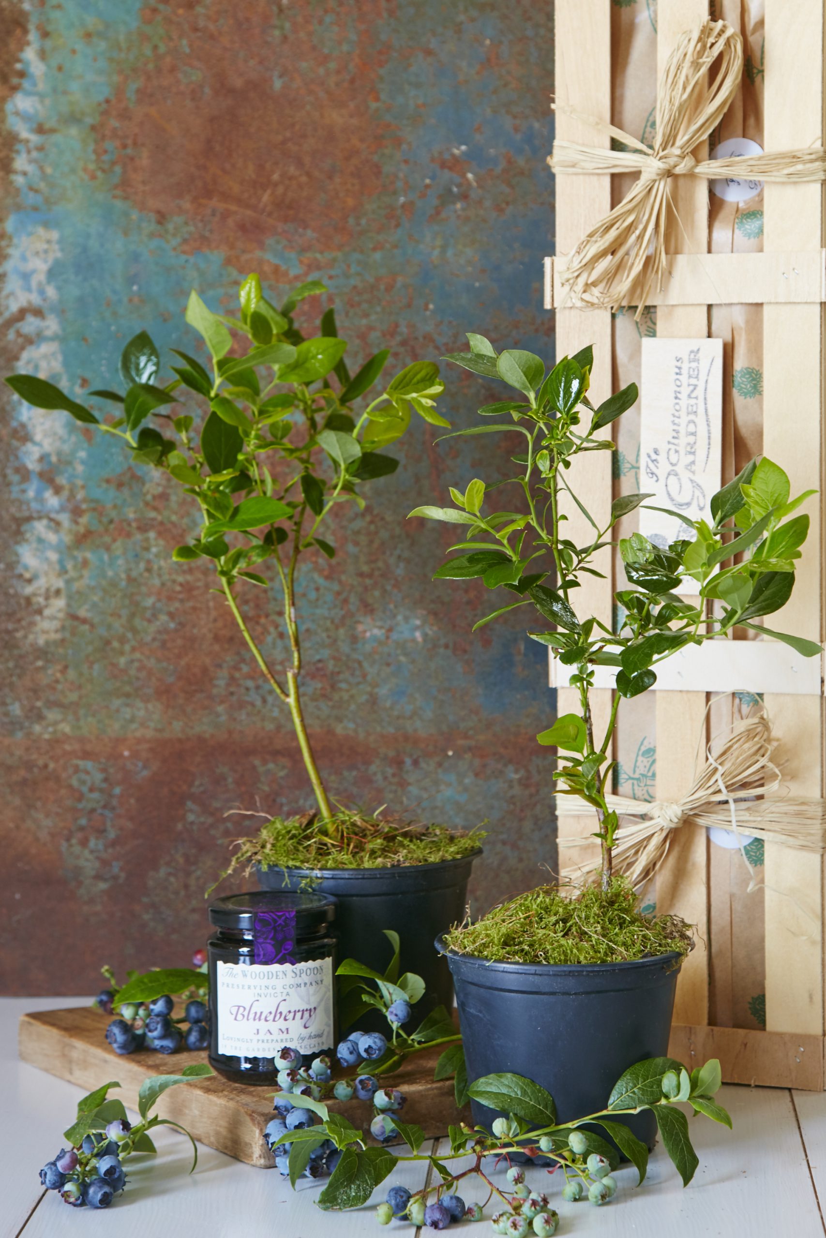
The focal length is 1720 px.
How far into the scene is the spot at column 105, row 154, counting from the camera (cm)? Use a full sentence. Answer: From the viewpoint of this photo, the spot at column 105, row 154 is 115.6 cm away.
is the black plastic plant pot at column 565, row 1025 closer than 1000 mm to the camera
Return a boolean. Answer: true
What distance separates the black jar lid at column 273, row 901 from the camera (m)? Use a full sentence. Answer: The z-distance from the camera to the black jar lid at column 273, row 901 is 0.899 m.
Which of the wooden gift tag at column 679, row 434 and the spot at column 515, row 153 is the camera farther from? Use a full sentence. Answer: Comparing how far the wooden gift tag at column 679, row 434 and the spot at column 515, row 153 are from the camera, the farther is the spot at column 515, row 153.
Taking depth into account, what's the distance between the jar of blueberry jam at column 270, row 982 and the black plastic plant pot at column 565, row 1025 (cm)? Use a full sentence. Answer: distance from the jar of blueberry jam at column 270, row 982 to the black plastic plant pot at column 565, row 1025 is roughly 15.3 cm
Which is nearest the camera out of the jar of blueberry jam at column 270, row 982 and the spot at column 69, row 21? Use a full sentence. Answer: Comparing the jar of blueberry jam at column 270, row 982 and the spot at column 69, row 21, the smaller distance from the camera belongs to the jar of blueberry jam at column 270, row 982.
